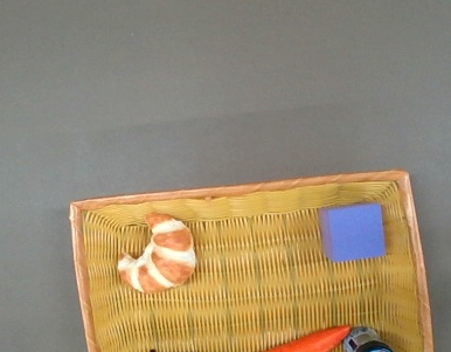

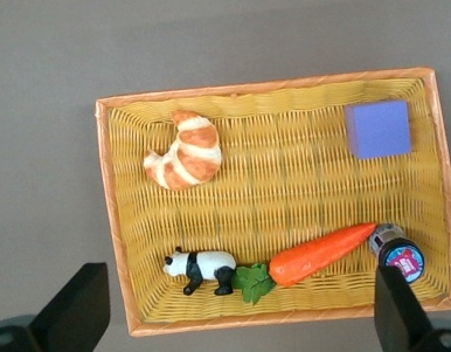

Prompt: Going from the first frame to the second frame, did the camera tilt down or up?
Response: down

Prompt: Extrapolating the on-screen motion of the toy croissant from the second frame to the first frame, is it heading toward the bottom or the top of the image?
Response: the bottom

